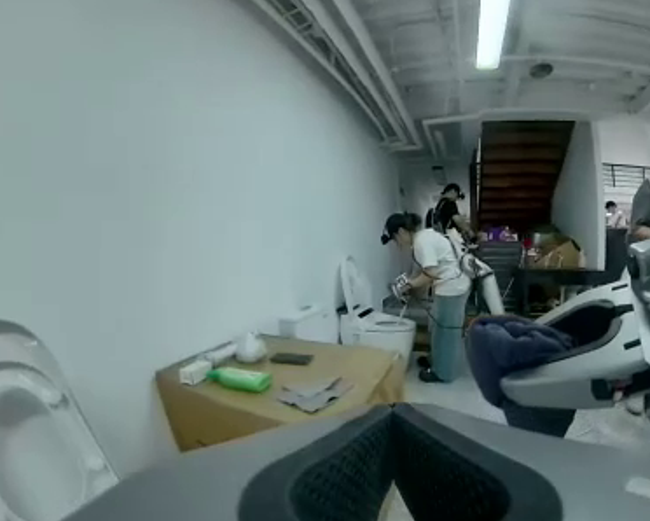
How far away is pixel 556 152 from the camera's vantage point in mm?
2497

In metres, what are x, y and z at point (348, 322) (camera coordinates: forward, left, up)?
(2.134, -0.183, -0.510)

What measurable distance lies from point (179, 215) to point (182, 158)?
0.780ft

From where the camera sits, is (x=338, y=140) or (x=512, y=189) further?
(x=512, y=189)

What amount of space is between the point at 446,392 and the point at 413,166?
3522 millimetres

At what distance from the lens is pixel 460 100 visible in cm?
236.5

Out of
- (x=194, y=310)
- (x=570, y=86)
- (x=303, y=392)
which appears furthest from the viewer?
(x=570, y=86)

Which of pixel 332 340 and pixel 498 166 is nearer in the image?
pixel 332 340

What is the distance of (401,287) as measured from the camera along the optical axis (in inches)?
69.93

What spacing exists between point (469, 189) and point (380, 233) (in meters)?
1.92

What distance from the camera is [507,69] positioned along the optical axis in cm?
174.3

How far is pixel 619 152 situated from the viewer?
6.045ft

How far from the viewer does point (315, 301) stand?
6.308ft

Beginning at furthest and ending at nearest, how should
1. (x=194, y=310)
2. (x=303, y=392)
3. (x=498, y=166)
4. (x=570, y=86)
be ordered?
(x=498, y=166) → (x=570, y=86) → (x=194, y=310) → (x=303, y=392)

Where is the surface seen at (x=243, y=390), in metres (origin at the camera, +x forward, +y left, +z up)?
(0.791, 0.269, -0.401)

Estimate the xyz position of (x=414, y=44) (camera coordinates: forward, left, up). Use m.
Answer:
(1.802, -0.646, 1.846)

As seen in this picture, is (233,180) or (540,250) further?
(540,250)

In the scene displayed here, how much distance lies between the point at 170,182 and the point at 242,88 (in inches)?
26.32

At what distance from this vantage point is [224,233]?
49.70 inches

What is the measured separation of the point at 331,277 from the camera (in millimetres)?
2108

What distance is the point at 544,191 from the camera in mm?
2997

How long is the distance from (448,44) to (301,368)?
257.1 centimetres

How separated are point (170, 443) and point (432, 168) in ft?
14.60
